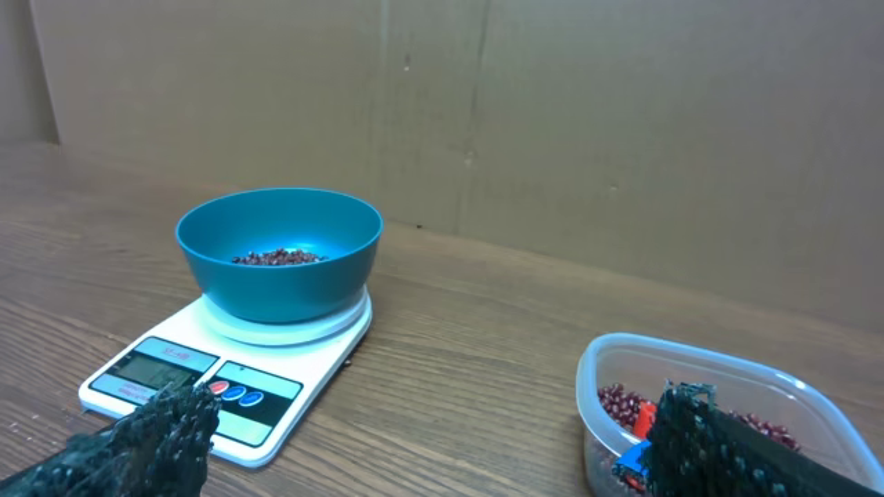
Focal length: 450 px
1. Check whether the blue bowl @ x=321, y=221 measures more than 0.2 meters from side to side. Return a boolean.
false
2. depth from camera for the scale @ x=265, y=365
0.341 meters
